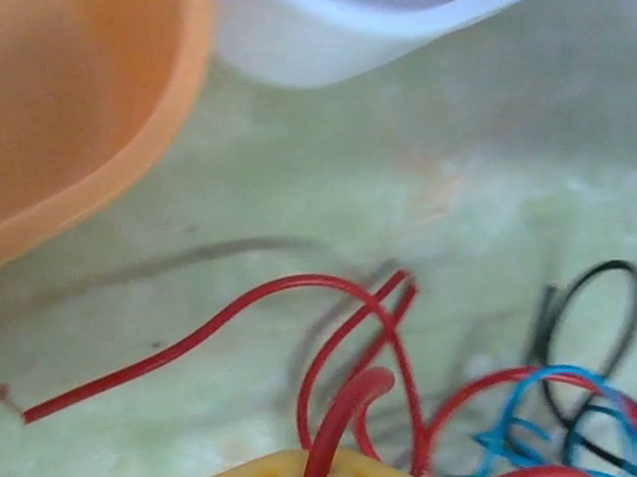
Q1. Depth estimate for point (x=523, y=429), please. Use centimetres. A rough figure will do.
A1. around 21 centimetres

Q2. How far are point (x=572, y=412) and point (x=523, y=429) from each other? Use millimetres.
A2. around 24 millimetres

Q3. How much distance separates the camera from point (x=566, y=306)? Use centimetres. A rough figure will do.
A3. around 23 centimetres

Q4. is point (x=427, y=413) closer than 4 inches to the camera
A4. no

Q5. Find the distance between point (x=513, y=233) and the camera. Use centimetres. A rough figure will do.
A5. around 22 centimetres

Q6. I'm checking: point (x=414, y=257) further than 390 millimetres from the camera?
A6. no

